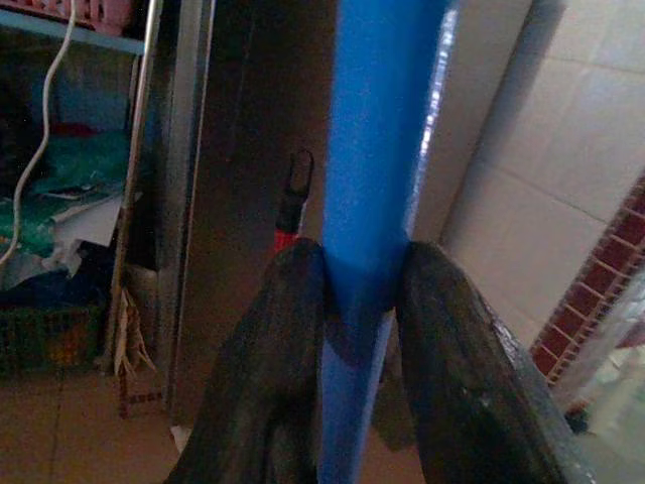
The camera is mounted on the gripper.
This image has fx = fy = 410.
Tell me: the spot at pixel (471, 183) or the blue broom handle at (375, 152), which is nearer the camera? The blue broom handle at (375, 152).
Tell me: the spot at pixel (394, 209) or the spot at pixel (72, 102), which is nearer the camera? The spot at pixel (394, 209).
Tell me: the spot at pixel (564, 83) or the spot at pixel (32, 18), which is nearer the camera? The spot at pixel (32, 18).
